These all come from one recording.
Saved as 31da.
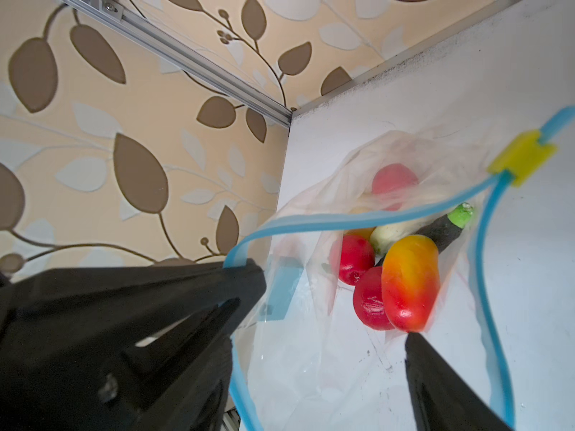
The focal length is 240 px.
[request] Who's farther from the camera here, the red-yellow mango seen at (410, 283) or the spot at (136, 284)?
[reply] That would be the red-yellow mango seen at (410, 283).
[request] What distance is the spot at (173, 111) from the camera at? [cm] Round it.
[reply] Approximately 56 cm.
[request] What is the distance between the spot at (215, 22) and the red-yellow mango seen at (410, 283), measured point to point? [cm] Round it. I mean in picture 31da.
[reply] Best guess: 52 cm.
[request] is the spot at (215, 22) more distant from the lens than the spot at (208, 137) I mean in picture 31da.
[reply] No
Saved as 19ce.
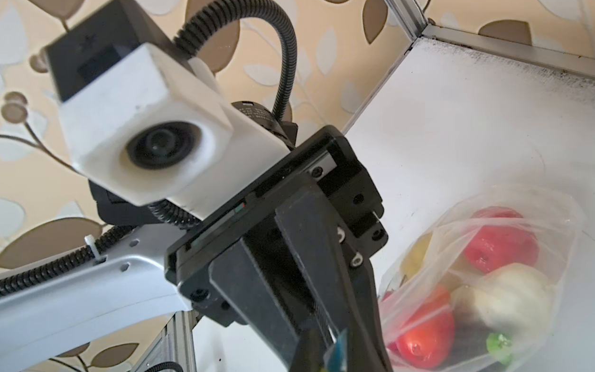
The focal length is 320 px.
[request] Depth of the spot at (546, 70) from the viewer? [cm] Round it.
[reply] Roughly 36 cm from the viewpoint.
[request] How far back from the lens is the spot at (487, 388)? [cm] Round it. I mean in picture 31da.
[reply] Close to 22 cm.
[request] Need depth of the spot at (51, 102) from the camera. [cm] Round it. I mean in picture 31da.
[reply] Looks like 46 cm.
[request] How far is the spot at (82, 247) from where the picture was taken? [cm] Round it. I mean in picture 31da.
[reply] Depth: 48 cm.
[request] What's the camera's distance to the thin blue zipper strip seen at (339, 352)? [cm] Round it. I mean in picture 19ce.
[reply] The depth is 9 cm.
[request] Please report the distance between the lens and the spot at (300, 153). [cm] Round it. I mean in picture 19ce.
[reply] The depth is 15 cm.
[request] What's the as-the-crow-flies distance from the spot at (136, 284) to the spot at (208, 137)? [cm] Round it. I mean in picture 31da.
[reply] 56 cm or so.
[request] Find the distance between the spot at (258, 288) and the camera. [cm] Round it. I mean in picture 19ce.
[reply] Approximately 13 cm.
